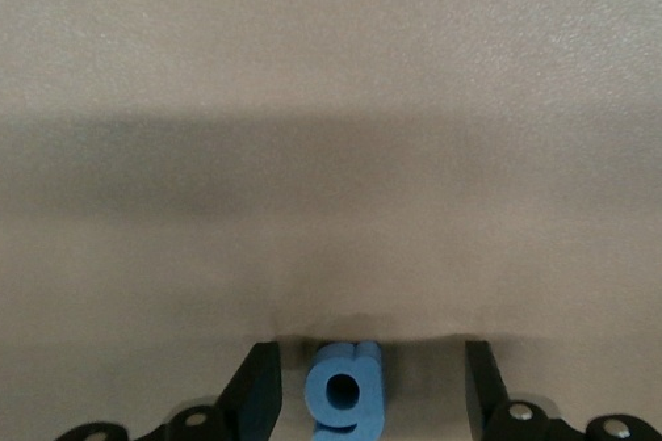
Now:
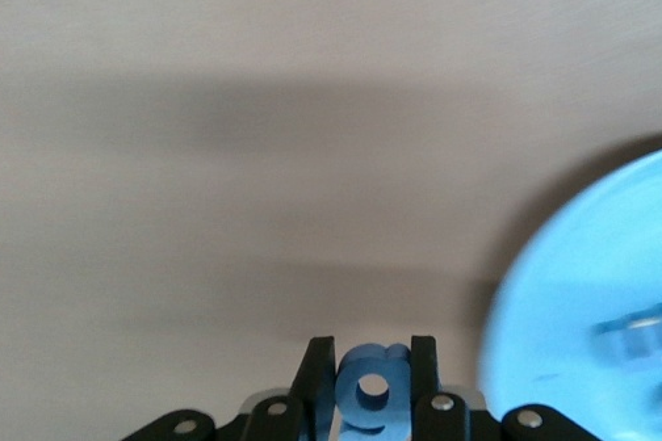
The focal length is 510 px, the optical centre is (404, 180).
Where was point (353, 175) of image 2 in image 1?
[641, 144]
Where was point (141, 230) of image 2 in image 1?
[313, 251]
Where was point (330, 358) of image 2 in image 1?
on the gripper
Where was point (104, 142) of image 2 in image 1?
[260, 119]
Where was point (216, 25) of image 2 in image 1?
out of view
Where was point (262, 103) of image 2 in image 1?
[507, 43]
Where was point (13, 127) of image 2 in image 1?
[119, 106]
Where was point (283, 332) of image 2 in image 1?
[525, 389]
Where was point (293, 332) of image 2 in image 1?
[541, 387]
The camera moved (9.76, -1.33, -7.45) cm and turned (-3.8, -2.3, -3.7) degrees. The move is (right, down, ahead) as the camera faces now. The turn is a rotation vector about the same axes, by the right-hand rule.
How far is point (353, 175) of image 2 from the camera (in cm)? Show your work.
Same point in image 1: (641, 144)
Lens distortion: small
Without the rotation = (641, 144) rotated by (3.8, 2.3, 3.7) degrees = (671, 125)
Disparity in x = 671 - 353 = 318 px
Pixels from centre = 671 - 404 = 267 px
Depth = (focal length * move right - pixels from centre * move ahead) / disparity = (510 * 9.76 - 267 * (-7.45)) / 318 = (4977.6 - (-1989.15)) / 318 = 6966.75 / 318 = 21.9 cm
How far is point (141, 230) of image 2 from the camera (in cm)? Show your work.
Same point in image 1: (313, 251)
Lens distortion: small
Without the rotation = (313, 251) rotated by (3.8, 2.3, 3.7) degrees = (331, 211)
Disparity in x = 331 - 141 = 190 px
Pixels from centre = 331 - 404 = -73 px
Depth = (focal length * move right - pixels from centre * move ahead) / disparity = (510 * 9.76 - (-73) * (-7.45)) / 190 = (4977.6 - 543.85) / 190 = 4433.75 / 190 = 23.3 cm
